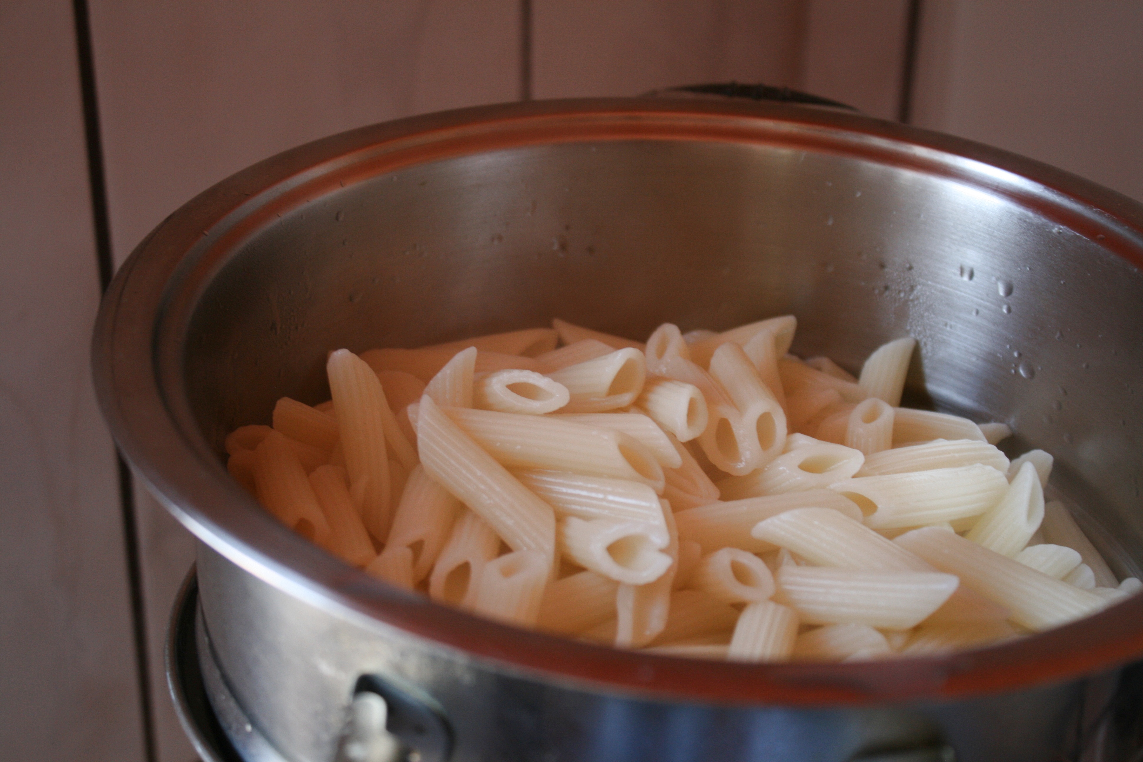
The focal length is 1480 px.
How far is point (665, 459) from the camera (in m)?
0.299
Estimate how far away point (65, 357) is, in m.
0.379
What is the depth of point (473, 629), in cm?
21.1
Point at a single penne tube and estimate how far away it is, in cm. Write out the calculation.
Location: (558, 446)
Opposite edges: (418, 414), (661, 469)
Apparent size = √((661 − 418)² + (469 − 414)²) = 249 px
Physical size ≈ 4.9 cm
Distance from the camera = focal length × physical size / apparent size = 1480 × 4.9 / 249 = 29.1 cm
